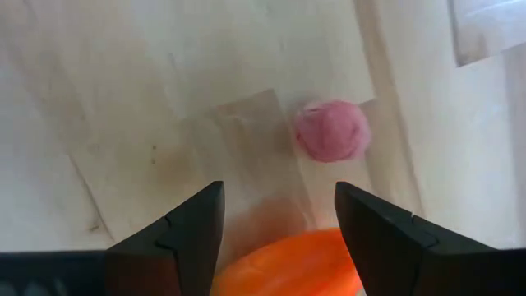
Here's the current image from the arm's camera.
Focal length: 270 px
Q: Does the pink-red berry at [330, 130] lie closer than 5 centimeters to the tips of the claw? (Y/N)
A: Y
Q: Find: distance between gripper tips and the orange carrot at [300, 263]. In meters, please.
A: Approx. 0.034 meters
